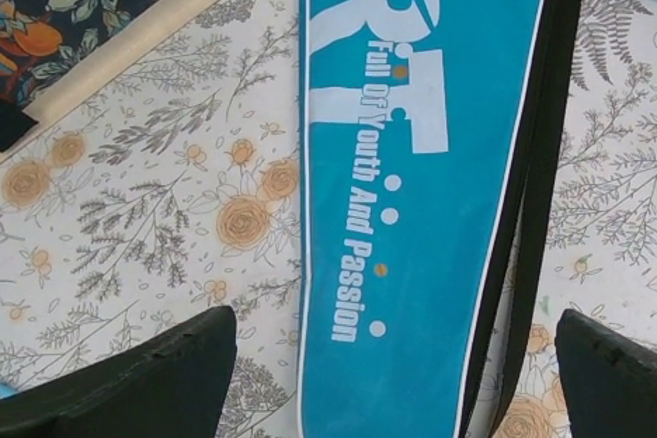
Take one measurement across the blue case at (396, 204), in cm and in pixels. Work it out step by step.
Actual size ≈ 16.8 cm
Edges: (304, 203), (548, 206)
Apparent size = √((548 − 304)² + (206 − 203)²) = 244 px
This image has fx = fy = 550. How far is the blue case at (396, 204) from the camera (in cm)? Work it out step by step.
Depth = focal length × actual size ÷ apparent size = 550 × 16.8 ÷ 244 = 37.9 cm
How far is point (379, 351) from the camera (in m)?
0.347
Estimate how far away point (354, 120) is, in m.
0.394
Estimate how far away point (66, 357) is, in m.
0.384
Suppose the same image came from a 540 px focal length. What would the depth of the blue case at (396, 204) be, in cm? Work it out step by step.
Depth = focal length × actual size ÷ apparent size = 540 × 16.8 ÷ 244 = 37.2 cm
